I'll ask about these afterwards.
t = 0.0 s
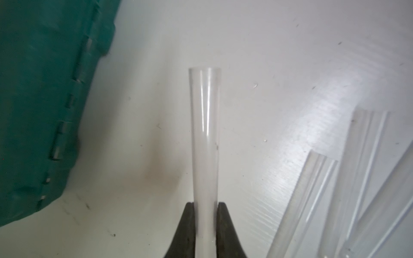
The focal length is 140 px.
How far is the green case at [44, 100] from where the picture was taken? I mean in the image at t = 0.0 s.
Approximately 11.3 cm
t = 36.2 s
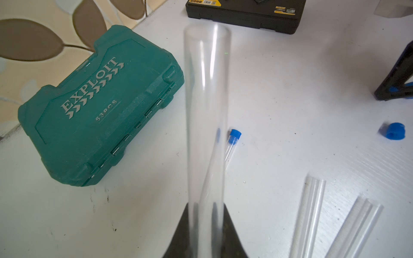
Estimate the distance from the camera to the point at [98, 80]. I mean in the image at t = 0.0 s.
Approximately 15.4 cm
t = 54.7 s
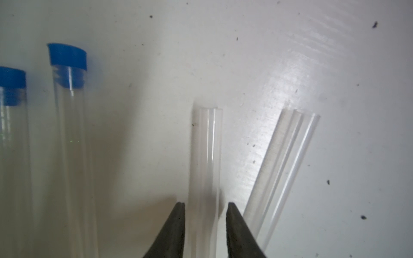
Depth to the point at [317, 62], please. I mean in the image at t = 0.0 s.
Approximately 13.3 cm
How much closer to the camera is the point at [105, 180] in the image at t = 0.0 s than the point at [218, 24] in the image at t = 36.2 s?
16.4 cm
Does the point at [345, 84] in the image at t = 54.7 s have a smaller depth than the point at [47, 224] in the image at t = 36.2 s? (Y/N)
Y
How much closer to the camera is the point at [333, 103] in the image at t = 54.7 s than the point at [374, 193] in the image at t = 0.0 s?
3.9 cm
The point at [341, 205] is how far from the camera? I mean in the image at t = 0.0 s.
Approximately 14.1 cm
